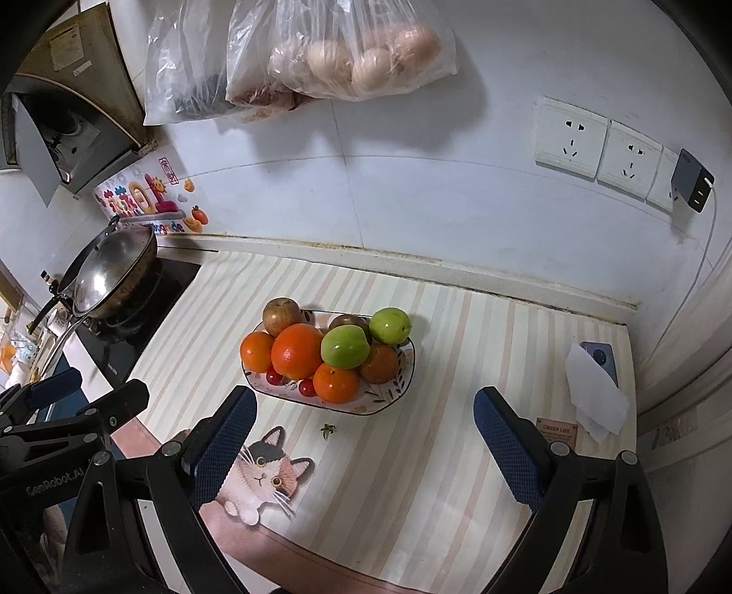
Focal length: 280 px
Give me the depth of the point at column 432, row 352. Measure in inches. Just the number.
16.6
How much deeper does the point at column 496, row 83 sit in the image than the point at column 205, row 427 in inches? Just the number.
5.1
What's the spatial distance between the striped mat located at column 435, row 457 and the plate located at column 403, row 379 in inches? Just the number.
4.6
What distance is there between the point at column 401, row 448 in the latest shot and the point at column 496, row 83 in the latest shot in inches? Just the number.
18.2
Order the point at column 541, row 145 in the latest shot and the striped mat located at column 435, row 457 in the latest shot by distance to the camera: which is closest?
point at column 541, row 145 in the latest shot
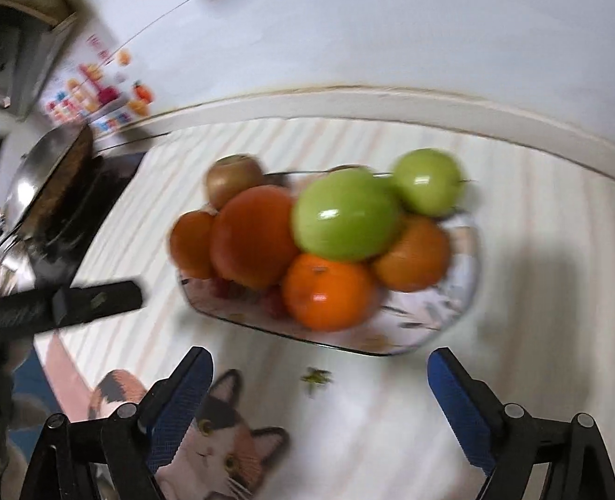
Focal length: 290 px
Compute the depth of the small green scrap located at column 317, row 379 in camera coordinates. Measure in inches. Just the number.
8.1
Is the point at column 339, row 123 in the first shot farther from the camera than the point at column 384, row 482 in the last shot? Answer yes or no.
yes
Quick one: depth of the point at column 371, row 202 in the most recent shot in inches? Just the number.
6.0
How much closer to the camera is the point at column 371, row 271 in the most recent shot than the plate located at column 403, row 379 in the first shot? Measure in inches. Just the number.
7.5
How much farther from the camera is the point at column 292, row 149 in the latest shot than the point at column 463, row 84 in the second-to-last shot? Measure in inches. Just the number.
4.8
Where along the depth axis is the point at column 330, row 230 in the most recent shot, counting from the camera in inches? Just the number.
6.2
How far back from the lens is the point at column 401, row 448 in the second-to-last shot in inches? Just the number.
13.4
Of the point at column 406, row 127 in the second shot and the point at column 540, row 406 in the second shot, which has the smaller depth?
point at column 540, row 406 in the second shot
